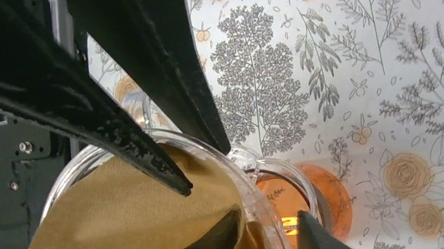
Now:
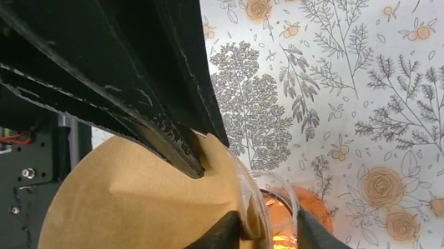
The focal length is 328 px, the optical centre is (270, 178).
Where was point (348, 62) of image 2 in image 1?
[375, 30]
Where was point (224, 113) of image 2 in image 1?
[232, 88]
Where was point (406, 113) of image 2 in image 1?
[439, 92]
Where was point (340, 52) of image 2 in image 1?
[366, 19]
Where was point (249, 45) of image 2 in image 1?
[262, 9]
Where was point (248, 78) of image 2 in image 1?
[260, 48]
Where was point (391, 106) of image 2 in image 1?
[423, 83]
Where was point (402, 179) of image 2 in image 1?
[431, 167]
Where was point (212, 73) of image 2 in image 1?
[220, 42]
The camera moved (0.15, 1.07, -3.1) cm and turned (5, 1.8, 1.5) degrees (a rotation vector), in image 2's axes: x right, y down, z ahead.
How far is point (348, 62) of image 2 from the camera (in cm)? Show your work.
Same point in image 1: (375, 30)
Lens distortion: small
Corrected for the turn = (375, 30) rotated by (-5, -1.8, -1.5) degrees = (357, 62)
Shift in x = 357 - 348 = 9 px, too small to triangulate
Depth by eye ≈ 33.4 cm
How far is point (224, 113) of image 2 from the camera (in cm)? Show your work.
Same point in image 1: (232, 88)
Lens distortion: small
Corrected for the turn = (232, 88) rotated by (-5, -1.8, -1.5) degrees = (220, 119)
Shift in y = 119 - 113 = 6 px, too small to triangulate
Depth by eye ≈ 36.5 cm
